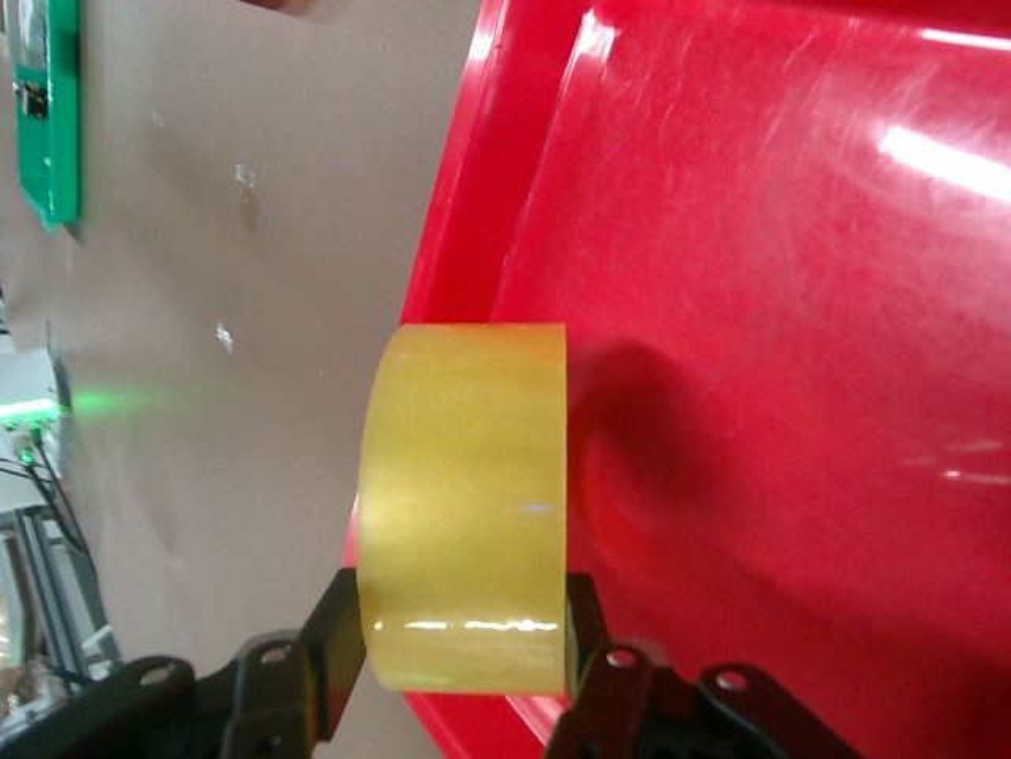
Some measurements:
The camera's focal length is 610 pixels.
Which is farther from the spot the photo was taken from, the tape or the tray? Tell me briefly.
I think the tray.
